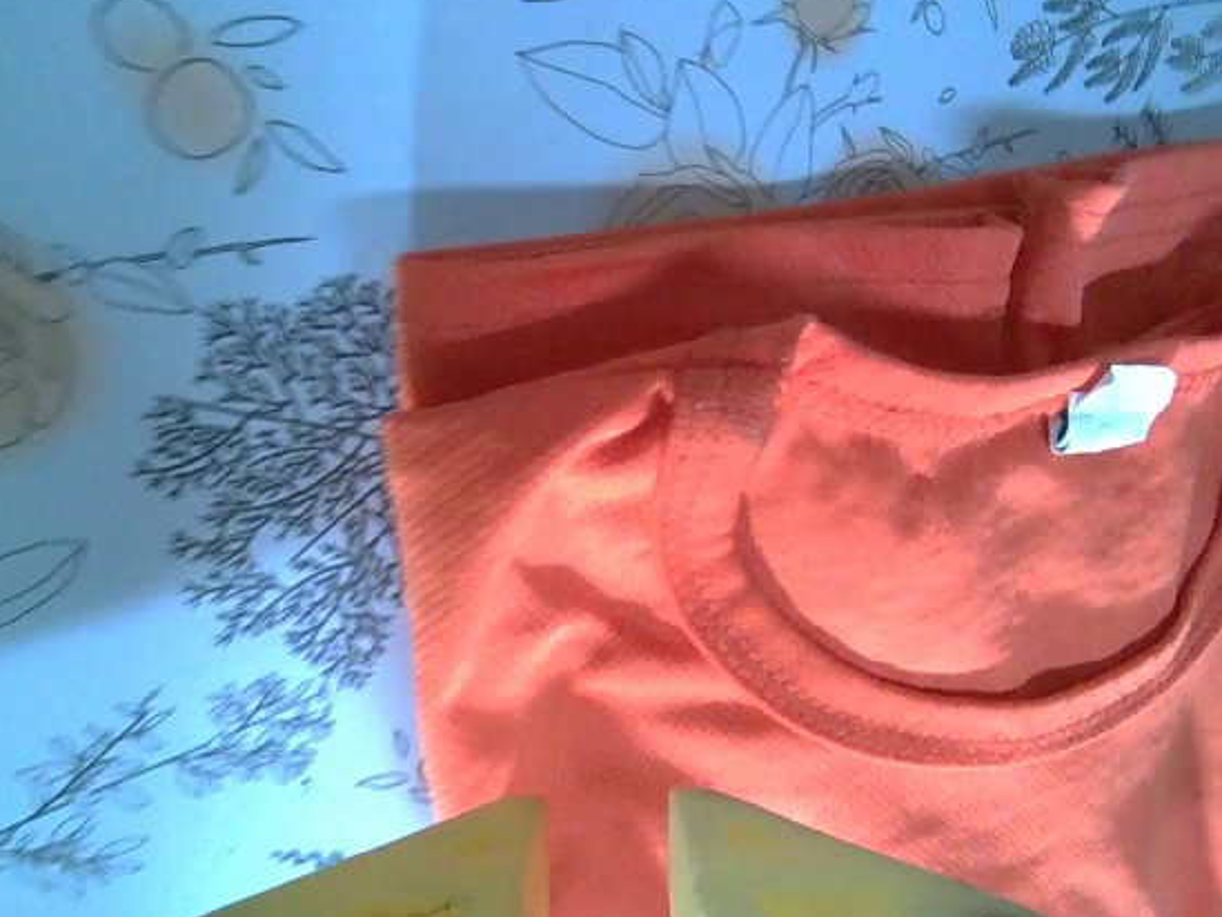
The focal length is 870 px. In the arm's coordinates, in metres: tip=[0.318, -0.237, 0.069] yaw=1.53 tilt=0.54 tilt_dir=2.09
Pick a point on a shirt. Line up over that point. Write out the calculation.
Shirt: pixel (875, 541)
Spot straight below the gripper: (484, 711)
Offset right in the picture ≈ 0.068 m
Offset up in the picture ≈ 0.020 m
Picture right, in the arm's axes = (cos(yaw), sin(yaw)) = (cos(1.53), sin(1.53)) = (0.041, 0.999)
Picture up, in the arm's axes = (-sin(yaw), cos(yaw)) = (-0.999, 0.041)
Move = offset right × picture right + offset up × picture up = 0.068 × (0.041, 0.999) + 0.020 × (-0.999, 0.041) = (-0.017, 0.069) m
Goal = tip + move = (0.318, -0.237) + (-0.017, 0.069) = (0.301, -0.168) m
Distance to move = √((-0.017)² + 0.069²) = 0.071 m
Lined up already (within 0.02 m)? 0.071 ≥ 0.02, so no
